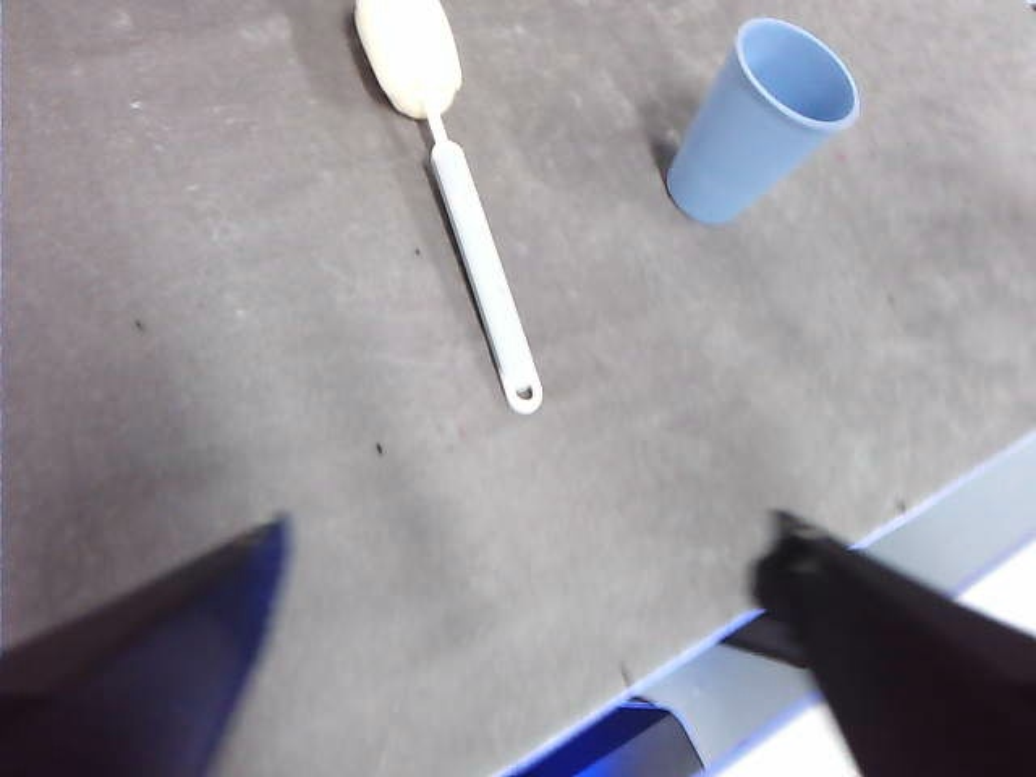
Now find how far the handle at pixel <497, 311> is from the cup at pixel <803, 76>. Report lengths in mm. Reply in plain English.
From the cup at pixel <803, 76> to the handle at pixel <497, 311> it is 240 millimeters.

Camera distance of the cup, in mm? Reply in plain English.
The range from the camera to the cup is 444 millimeters.

Wider than 100 millimeters? I mean the cup. (Y/N)
N

